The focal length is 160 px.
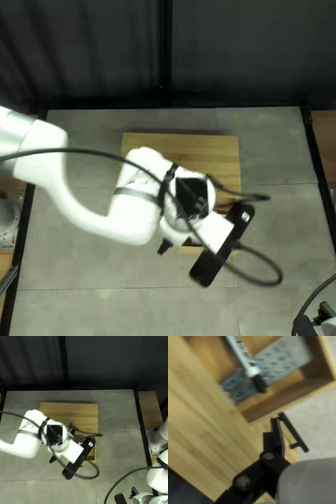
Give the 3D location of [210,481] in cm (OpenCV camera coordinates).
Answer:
(-8.4, 12.4, 34.2)

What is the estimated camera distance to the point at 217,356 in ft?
0.88

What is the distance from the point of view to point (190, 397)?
0.24 meters

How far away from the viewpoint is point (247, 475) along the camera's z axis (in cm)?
10.1

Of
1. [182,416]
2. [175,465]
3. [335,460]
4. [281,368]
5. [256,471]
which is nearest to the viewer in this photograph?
[335,460]

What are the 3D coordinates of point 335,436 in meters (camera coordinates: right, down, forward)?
(0.217, 0.044, 0.421)

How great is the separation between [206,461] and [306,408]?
250 millimetres

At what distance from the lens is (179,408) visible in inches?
9.83

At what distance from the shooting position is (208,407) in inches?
9.43

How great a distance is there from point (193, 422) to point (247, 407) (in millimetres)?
98

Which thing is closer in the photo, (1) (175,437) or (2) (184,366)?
(2) (184,366)

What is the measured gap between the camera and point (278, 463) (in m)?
0.10

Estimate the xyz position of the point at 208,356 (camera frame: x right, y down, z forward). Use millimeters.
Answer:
(-67, -100, 271)

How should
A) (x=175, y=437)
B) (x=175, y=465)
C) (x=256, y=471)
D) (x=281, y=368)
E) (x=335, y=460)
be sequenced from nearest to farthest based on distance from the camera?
1. (x=335, y=460)
2. (x=256, y=471)
3. (x=281, y=368)
4. (x=175, y=437)
5. (x=175, y=465)

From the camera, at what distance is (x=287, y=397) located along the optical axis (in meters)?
0.24

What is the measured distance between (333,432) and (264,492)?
365mm

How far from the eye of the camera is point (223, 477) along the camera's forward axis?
32.6 cm

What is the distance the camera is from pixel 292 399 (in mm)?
230

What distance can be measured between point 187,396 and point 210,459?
124 millimetres

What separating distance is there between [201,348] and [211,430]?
127mm

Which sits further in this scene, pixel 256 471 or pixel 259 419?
pixel 259 419

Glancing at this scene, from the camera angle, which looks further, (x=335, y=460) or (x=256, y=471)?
(x=256, y=471)

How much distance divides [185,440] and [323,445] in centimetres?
34.4
